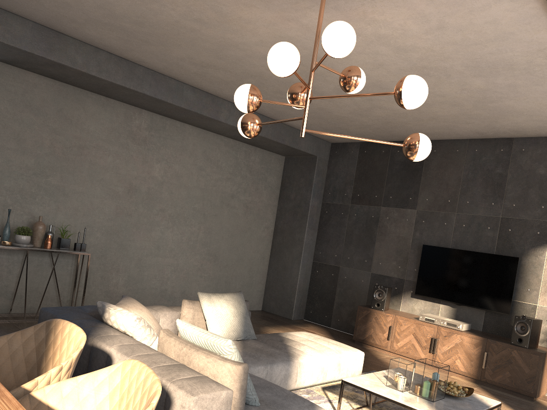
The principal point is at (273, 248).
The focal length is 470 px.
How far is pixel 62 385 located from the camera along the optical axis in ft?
5.88

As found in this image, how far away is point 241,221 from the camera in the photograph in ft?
25.5

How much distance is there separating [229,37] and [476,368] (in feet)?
14.9

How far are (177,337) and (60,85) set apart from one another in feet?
13.4

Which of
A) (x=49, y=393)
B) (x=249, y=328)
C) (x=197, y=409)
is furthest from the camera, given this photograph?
(x=249, y=328)

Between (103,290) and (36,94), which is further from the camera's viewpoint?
(103,290)

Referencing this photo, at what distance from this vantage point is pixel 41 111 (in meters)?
5.39

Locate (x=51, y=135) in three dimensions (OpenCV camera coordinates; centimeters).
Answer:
(-259, -131, 549)

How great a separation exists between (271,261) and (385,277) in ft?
6.99

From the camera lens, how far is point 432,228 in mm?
6640

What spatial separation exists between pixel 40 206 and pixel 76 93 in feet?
4.65

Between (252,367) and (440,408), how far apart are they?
1.42 m

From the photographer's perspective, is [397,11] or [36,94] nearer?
[397,11]

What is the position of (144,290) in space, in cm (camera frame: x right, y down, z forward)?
(-182, 59, 665)

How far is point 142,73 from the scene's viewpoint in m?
5.41

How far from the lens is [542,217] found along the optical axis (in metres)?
5.69

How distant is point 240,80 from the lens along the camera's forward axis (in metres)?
5.38

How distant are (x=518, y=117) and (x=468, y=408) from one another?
3.34 m

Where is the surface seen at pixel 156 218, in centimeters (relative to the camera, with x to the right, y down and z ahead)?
(-165, -42, 664)

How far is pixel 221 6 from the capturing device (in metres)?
3.63

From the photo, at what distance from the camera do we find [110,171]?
19.9 feet

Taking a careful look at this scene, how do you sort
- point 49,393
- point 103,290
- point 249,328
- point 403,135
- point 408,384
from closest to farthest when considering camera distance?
point 49,393
point 408,384
point 249,328
point 103,290
point 403,135

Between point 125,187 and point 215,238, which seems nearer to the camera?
point 125,187
